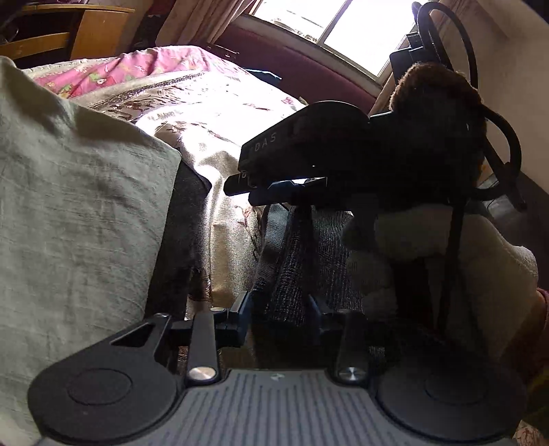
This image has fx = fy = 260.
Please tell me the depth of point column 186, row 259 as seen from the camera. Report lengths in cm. 17.0 centimeters
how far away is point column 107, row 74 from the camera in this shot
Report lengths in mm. 370 millimeters
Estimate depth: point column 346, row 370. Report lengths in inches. 2.4 inches
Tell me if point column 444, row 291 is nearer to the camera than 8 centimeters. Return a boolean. False
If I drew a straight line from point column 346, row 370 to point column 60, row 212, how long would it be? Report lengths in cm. 14.5 centimeters
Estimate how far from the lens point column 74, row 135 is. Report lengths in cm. 13.1 centimeters
